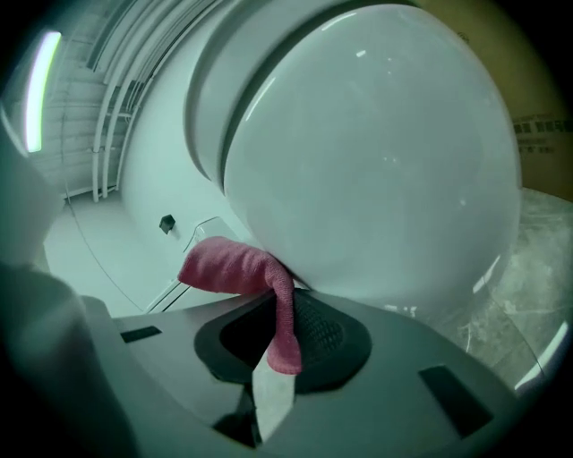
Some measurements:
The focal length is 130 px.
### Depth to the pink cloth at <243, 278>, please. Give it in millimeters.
100

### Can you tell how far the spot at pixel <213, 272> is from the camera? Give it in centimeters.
10.0

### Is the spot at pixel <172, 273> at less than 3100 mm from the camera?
Yep

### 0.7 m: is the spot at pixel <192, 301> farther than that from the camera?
Nope

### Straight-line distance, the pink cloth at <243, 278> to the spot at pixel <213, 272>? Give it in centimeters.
2.6

